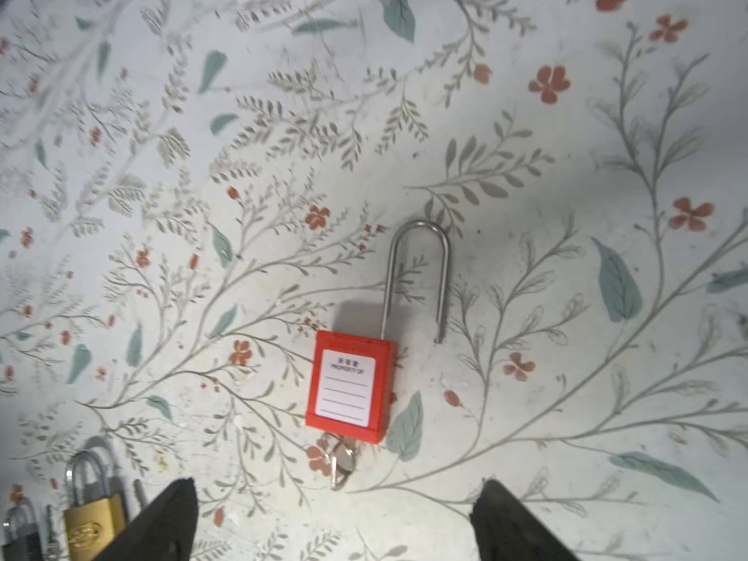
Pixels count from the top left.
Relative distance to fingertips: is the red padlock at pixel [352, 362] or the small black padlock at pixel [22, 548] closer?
red padlock
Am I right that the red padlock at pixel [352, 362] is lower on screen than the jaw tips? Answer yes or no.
No
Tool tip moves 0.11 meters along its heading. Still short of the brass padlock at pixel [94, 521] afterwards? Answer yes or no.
No
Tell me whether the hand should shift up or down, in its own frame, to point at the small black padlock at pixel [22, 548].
down
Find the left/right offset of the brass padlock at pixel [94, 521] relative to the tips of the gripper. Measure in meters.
left: 0.157
